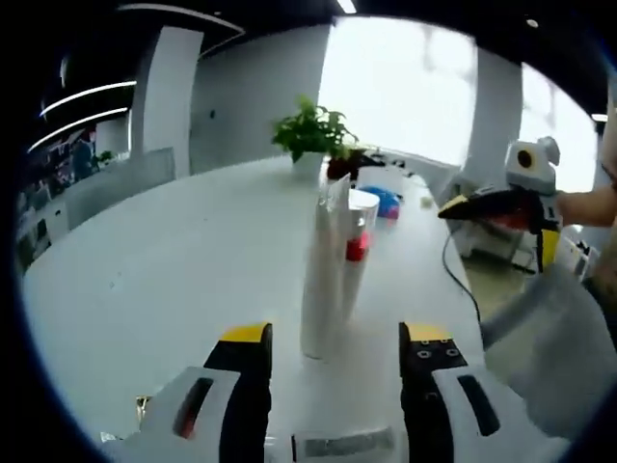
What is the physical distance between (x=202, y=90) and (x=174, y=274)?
3396 mm

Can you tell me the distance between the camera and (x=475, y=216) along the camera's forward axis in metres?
0.217

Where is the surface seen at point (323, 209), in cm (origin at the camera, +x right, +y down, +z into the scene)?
(-0.2, -1.2, 9.0)

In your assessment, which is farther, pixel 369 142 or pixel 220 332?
pixel 369 142

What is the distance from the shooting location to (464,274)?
0.364m

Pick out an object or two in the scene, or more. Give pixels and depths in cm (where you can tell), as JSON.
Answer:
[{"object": "white tube", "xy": [319, 280], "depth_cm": 11.5}, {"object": "cable", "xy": [457, 280]}, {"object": "blue packet", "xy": [386, 201], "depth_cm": 56.5}, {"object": "pump bottle", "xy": [357, 241], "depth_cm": 16.8}, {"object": "white table", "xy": [174, 270], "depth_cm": 27.6}, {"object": "potted plant", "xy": [313, 130], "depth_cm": 76.6}]

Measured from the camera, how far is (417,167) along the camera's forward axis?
75.67 inches

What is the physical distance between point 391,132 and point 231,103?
2.114 meters

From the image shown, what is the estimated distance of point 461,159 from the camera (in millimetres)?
1719

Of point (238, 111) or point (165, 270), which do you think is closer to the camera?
point (165, 270)

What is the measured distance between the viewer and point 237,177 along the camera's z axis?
0.843 meters

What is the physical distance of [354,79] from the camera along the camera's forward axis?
171.9 cm

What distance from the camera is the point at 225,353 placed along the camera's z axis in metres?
0.074

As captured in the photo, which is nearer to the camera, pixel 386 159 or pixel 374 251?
pixel 374 251

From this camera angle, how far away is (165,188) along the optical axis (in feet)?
2.136

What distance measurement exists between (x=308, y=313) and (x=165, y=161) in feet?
6.015

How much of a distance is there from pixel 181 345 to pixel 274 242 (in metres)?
0.264

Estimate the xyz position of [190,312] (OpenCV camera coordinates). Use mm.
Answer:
(-187, 101, 216)
